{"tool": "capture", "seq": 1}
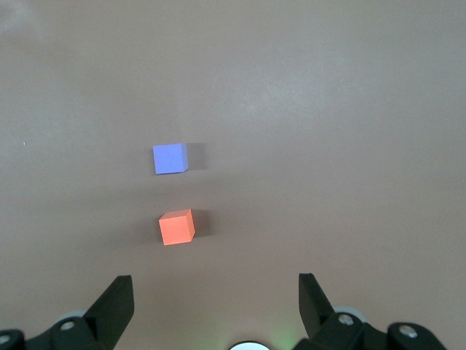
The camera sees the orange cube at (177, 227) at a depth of 620 mm.
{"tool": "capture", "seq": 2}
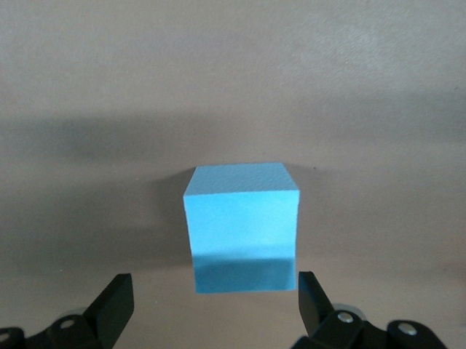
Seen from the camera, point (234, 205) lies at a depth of 140 mm.
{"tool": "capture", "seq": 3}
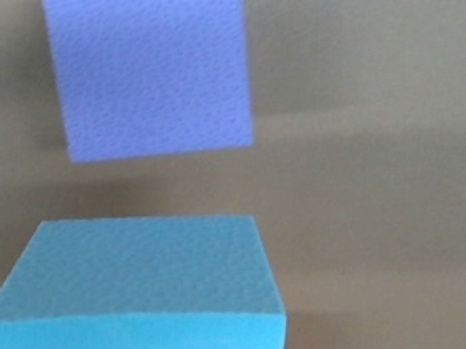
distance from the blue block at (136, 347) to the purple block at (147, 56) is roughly 96 mm
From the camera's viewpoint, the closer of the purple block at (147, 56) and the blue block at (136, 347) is the blue block.
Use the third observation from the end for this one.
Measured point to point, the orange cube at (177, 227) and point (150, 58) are 379 mm apart.
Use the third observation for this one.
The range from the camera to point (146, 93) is 188 mm.
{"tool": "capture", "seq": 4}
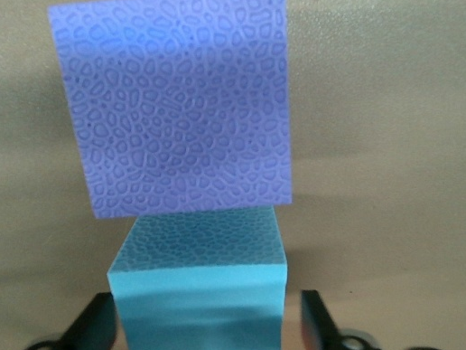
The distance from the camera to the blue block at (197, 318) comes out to 120 mm.
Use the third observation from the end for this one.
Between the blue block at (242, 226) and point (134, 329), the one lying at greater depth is point (134, 329).
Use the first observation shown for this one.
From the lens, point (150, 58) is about 625 mm away.
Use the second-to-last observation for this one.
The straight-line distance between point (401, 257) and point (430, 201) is 29 mm.
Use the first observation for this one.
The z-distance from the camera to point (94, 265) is 708 mm.
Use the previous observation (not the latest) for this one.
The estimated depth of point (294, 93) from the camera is 255 mm.
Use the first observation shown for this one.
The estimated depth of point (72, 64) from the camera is 630 mm.
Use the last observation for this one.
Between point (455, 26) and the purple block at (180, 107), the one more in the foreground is the purple block at (180, 107).
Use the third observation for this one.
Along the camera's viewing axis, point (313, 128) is 260 mm out.
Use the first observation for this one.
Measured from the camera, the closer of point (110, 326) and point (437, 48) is point (110, 326).
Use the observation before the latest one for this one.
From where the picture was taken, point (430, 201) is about 273 mm away.
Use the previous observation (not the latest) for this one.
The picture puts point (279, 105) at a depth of 256 mm.
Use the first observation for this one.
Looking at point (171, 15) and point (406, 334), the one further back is point (171, 15).
